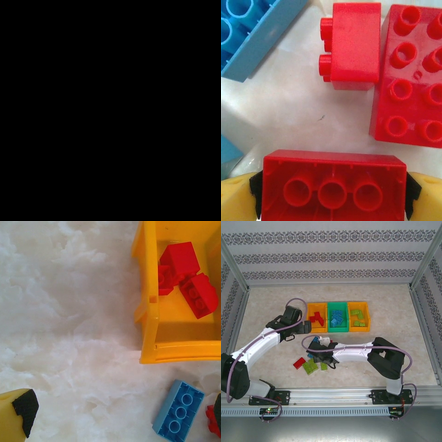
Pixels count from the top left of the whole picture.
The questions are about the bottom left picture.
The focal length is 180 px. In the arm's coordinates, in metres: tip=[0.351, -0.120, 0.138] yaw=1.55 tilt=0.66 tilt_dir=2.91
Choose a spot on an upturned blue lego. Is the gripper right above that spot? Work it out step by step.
Upturned blue lego: at (178, 409)
Going straight down, the gripper lands at: (107, 381)
Offset right in the picture ~ 0.079 m
Offset up in the picture ~ -0.029 m
Picture right, in the arm's axes = (cos(yaw), sin(yaw)) = (cos(1.55), sin(1.55)) = (0.021, 1.000)
Picture up, in the arm's axes = (-sin(yaw), cos(yaw)) = (-1.000, 0.021)
Move = offset right * picture right + offset up * picture up = 0.079 * (0.021, 1.000) + (-0.029) * (-1.000, 0.021) = (0.031, 0.078) m
New position = tip + move = (0.351, -0.120) + (0.031, 0.078) = (0.382, -0.042) m
Distance to move = sqrt(0.031**2 + 0.078**2) = 0.084 m
Lined up (within 0.02 m)? 0.084 >= 0.02, so no
